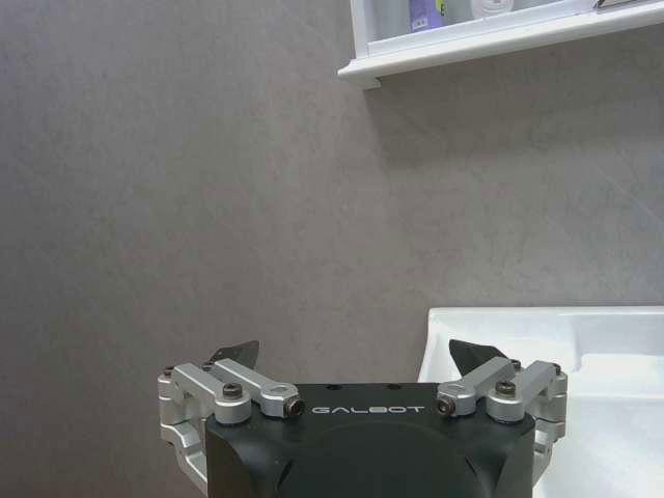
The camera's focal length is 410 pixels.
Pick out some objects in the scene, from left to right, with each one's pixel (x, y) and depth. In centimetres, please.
- white wall shelf: [381, 51], 52.0 cm
- white sink: [612, 446], 50.7 cm

